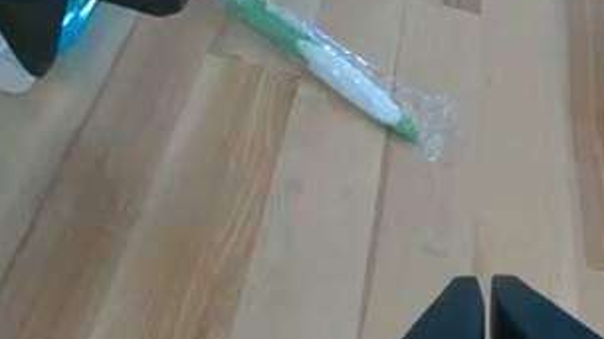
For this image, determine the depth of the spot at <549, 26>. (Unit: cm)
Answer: 35.3
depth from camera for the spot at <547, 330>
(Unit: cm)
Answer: 7.8
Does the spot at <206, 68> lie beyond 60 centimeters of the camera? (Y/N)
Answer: N
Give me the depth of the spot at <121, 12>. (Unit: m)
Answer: 0.317
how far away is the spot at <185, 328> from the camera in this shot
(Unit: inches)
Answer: 9.1
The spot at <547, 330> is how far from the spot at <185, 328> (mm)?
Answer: 173
